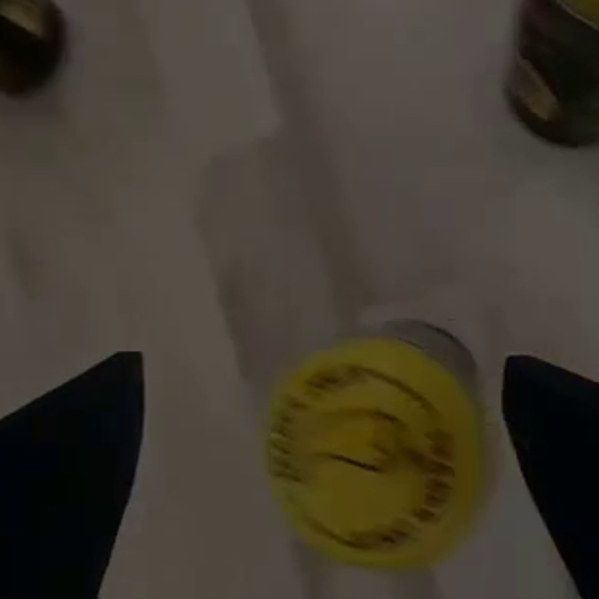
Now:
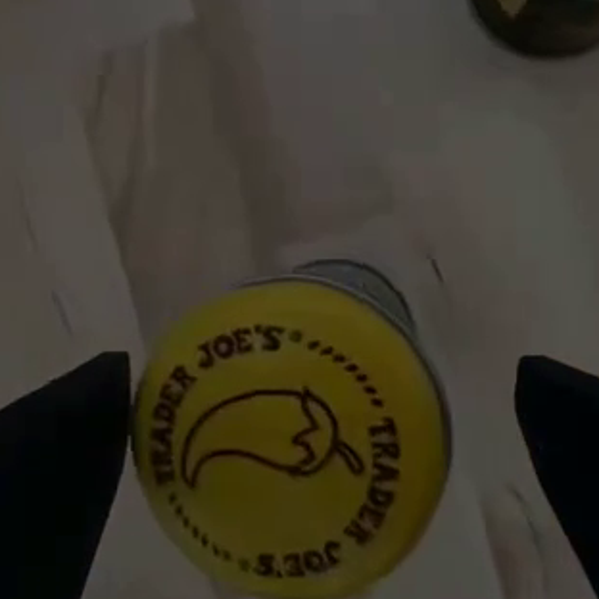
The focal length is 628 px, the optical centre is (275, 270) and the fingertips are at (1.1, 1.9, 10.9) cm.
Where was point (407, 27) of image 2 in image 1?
[458, 131]
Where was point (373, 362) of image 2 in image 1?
[429, 391]
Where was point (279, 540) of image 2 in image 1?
[366, 520]
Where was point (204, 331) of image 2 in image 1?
[308, 372]
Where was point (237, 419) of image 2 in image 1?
[335, 433]
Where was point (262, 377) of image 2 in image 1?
[352, 403]
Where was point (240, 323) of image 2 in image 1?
[336, 366]
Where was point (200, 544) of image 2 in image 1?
[308, 525]
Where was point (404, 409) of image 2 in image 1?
[453, 424]
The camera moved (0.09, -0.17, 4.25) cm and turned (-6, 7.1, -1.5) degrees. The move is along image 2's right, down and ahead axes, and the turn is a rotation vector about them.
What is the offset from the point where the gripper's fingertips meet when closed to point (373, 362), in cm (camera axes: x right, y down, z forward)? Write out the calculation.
In image 1: (429, 391)
Lens distortion: small
With the camera's turn undone = (429, 391) rotated by (6, -7.1, 1.5) degrees = (345, 325)
Disparity in y = 325 - 362 = -37 px
Pixels from centre = 325 - 270 = 55 px
Depth = (focal length · move down - pixels from centre · move ahead) / disparity = (628 · (-0.17) - 55 · 4.25) / (-37) = (-106.76 - 233.75) / (-37) = -340.51 / (-37) = 9.2 cm
Right of the camera = (x - centre x) · depth / focal length = (373 - 275) · 9.2 / 628 = 1.4 cm
Down from the camera = (y - centre y) · depth / focal length = (362 - 270) · 9.2 / 628 = 1.3 cm
From the fingertips = (right, down, depth) - fingertips = (1.4, 1.3, 9.2) - (1.1, 1.9, 10.9) = (0.3, -0.6, -1.7) cm
Between the fingers? maybe
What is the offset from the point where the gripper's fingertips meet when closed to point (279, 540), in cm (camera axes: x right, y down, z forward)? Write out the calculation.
In image 1: (366, 520)
Lens distortion: small
With the camera's turn undone = (366, 520) rotated by (6, -7.1, 1.5) degrees = (280, 446)
Disparity in y = 446 - 540 = -94 px
Pixels from centre = 446 - 270 = 176 px
Depth = (focal length · move down - pixels from centre · move ahead) / disparity = (628 · (-0.17) - 176 · 4.25) / (-94) = (-106.76 - 748) / (-94) = -854.76 / (-94) = 9.1 cm
Right of the camera = (x - centre x) · depth / focal length = (279 - 275) · 9.1 / 628 = 0.1 cm
Down from the camera = (y - centre y) · depth / focal length = (540 - 270) · 9.1 / 628 = 3.9 cm
From the fingertips = (right, down, depth) - fingertips = (0.1, 3.9, 9.1) - (1.1, 1.9, 10.9) = (-1.0, 2.0, -1.8) cm
Between the fingers? maybe
